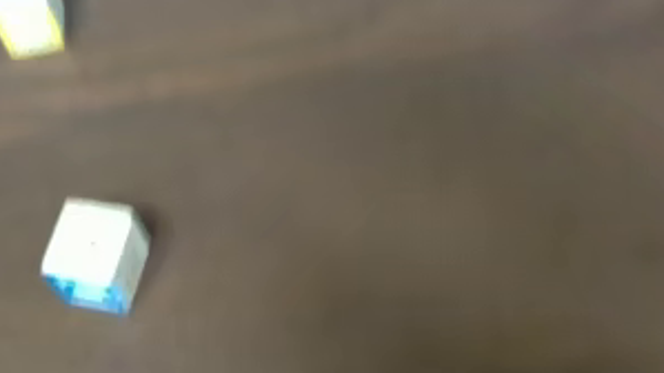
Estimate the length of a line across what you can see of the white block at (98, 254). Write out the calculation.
True size ~ 3.8 cm
Opposite edges: (51, 241), (142, 267)
Apparent size = sqrt((142 - 51)**2 + (267 - 241)**2) = 95 px
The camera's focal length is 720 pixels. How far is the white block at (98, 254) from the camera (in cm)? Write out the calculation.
Depth = focal length * true size / apparent size = 720 * 3.8 / 95 = 28.8 cm
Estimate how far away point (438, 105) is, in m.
0.32
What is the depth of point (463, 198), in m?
0.30
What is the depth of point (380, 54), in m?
0.34
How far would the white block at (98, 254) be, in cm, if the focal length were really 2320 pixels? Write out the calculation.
Depth = focal length * true size / apparent size = 2320 * 3.8 / 95 = 92.8 cm
